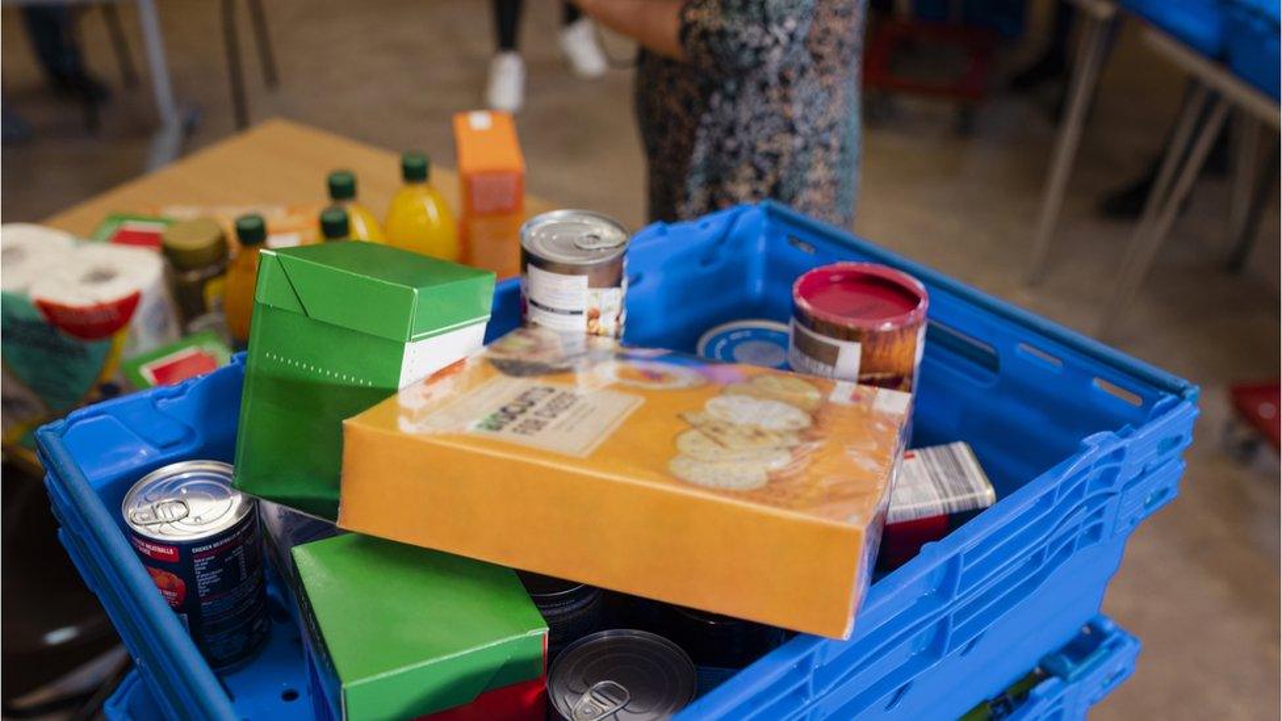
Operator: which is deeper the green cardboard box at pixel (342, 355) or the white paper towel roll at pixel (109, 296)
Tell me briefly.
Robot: The farther one is the white paper towel roll.
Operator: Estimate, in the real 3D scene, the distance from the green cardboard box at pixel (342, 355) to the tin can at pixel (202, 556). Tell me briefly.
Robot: Roughly 128 mm in a straight line.
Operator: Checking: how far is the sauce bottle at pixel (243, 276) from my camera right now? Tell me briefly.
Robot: Estimated at 1353 mm.
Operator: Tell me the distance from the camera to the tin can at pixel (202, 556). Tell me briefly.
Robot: About 930 mm.
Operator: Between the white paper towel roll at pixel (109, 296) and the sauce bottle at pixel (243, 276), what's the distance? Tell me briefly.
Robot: It's about 103 mm.
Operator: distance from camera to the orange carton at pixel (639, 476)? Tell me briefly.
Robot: Somewhere near 847 mm.
